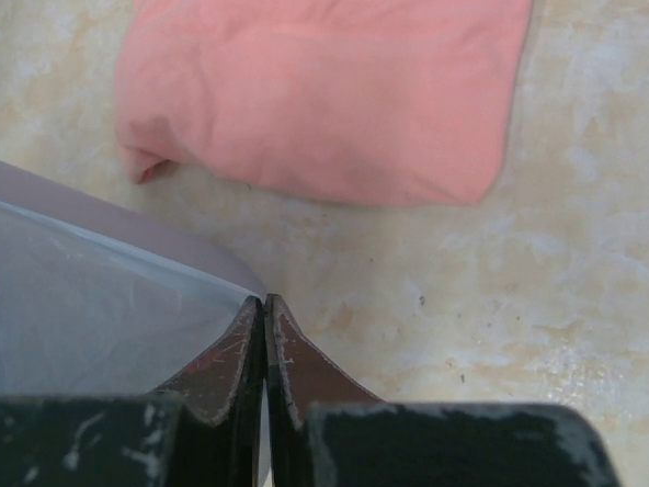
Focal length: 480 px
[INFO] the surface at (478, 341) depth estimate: 32.3 cm
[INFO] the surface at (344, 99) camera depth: 34.4 cm
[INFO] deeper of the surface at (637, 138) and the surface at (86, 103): the surface at (86, 103)
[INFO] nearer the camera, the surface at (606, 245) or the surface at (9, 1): the surface at (606, 245)
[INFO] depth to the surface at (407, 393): 33.0 cm
